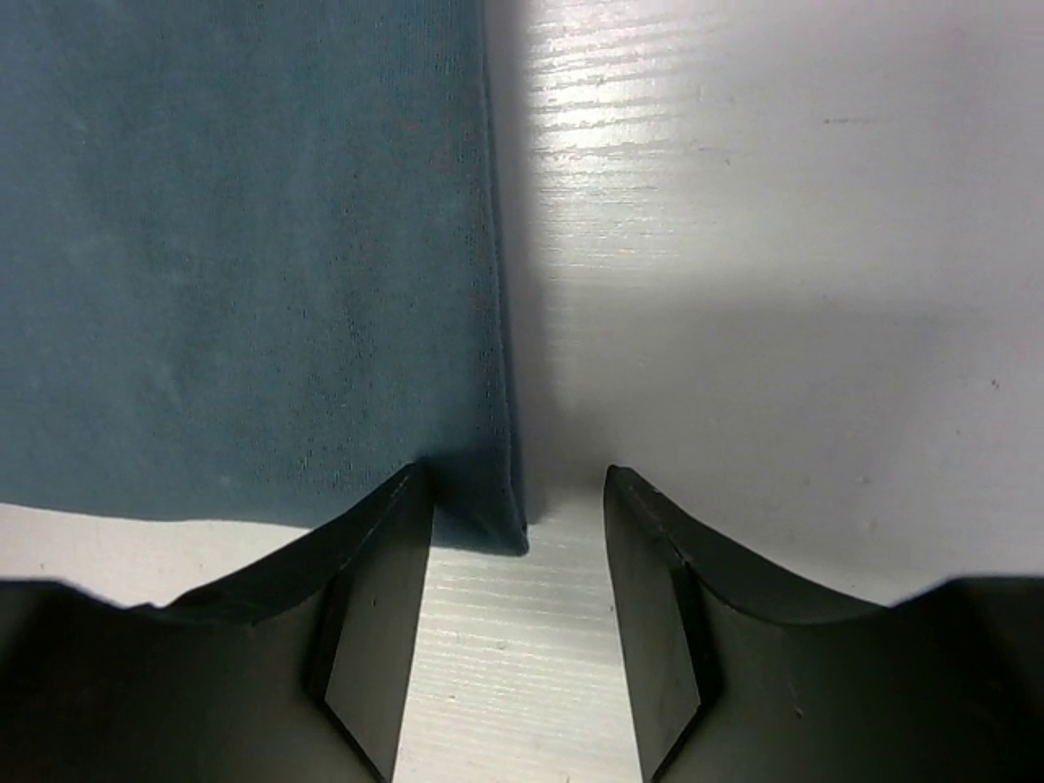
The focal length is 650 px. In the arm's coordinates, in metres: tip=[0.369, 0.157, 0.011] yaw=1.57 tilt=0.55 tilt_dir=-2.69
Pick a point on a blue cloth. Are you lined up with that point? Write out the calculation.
Blue cloth: pixel (252, 292)
Where the gripper would land: (516, 478)
Gap right in the image ≈ -0.059 m
Gap up in the image ≈ 0.042 m
Image right, in the arm's axes = (cos(yaw), sin(yaw)) = (cos(1.57), sin(1.57)) = (0.001, 1.000)
Image up, in the arm's axes = (-sin(yaw), cos(yaw)) = (-1.000, 0.001)
Move = gap right × image right + gap up × image up = -0.059 × (0.001, 1.000) + 0.042 × (-1.000, 0.001) = (-0.042, -0.059) m
Goal = tip + move = (0.369, 0.157) + (-0.042, -0.059) = (0.327, 0.098) m
Length of the move = √((-0.042)² + (-0.059)²) = 0.072 m
Lined up (within 0.02 m)? 0.072 ≥ 0.02, so no
